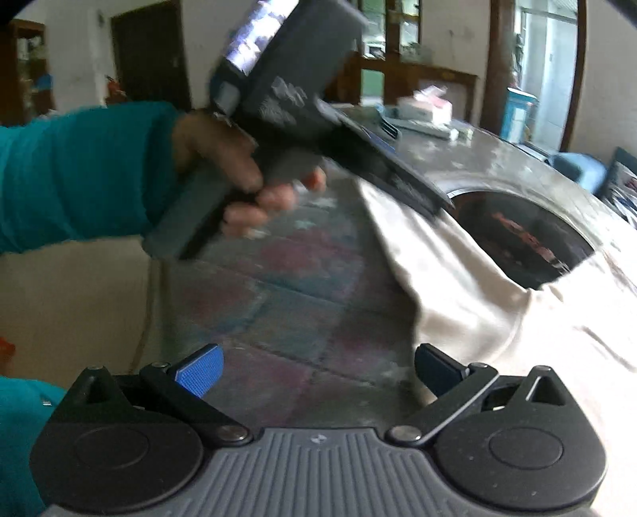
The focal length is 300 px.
Could you tell me how far apart the point at column 484, row 125 and the point at column 123, row 249 really are?
[A] 473 in [B] 975 in [C] 111 in [D] 229 in

C

Does the camera see the point at column 109, row 388 from a shorter distance than the point at column 351, row 99?
[A] No [B] Yes

B

please estimate depth for the point at column 123, row 249
[A] 11 in [B] 3 in [C] 6 in [D] 19 in

A

depth from camera for the point at column 481, row 115
[A] 81 in [B] 51 in

A

